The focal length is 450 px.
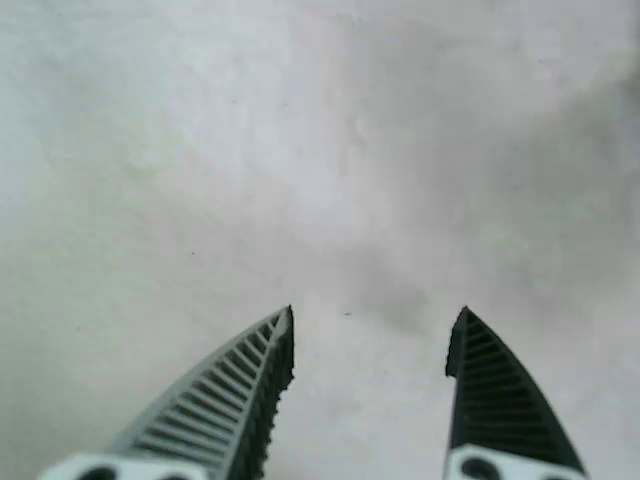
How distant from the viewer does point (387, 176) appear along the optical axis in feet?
0.506

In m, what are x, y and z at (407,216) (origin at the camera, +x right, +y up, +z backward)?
(0.030, 0.008, -0.154)

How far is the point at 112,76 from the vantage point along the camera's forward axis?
16.3 centimetres

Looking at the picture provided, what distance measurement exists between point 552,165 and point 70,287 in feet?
0.572

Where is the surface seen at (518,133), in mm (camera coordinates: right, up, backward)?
(65, 35, -149)

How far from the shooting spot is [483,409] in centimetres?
8.9

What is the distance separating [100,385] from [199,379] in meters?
0.094

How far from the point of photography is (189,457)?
7.8cm

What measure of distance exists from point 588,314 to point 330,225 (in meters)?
0.090

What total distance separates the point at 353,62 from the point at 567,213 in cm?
8.7

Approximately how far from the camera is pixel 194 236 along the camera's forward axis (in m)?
0.162

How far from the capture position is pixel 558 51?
147 mm

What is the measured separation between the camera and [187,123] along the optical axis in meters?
0.161

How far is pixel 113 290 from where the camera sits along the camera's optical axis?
0.544ft

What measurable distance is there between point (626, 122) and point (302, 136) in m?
0.106

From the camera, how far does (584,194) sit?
0.148m

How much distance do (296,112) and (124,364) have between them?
0.110 m

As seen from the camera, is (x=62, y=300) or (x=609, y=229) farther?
(x=62, y=300)

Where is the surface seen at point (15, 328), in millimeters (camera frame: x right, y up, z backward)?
(-115, -33, -170)
